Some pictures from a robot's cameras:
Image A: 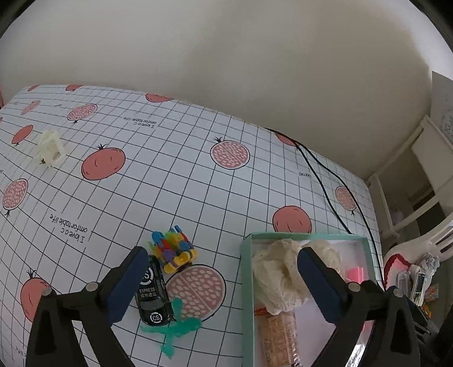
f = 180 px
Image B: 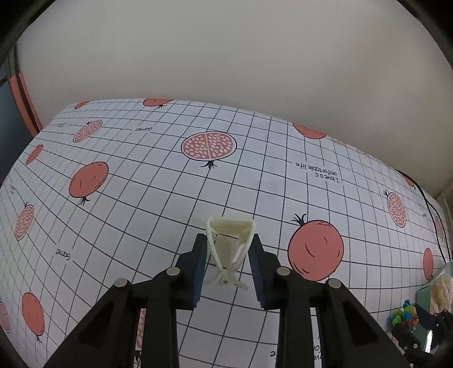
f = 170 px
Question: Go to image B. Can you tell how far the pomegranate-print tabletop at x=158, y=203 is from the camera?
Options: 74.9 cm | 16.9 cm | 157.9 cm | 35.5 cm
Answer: 16.9 cm

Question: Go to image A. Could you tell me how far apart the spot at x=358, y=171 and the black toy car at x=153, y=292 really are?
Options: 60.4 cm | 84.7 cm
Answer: 60.4 cm

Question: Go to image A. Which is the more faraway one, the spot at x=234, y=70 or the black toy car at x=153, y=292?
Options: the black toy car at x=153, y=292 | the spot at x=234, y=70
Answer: the spot at x=234, y=70

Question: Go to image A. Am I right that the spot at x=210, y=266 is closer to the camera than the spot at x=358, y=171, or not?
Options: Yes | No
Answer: Yes

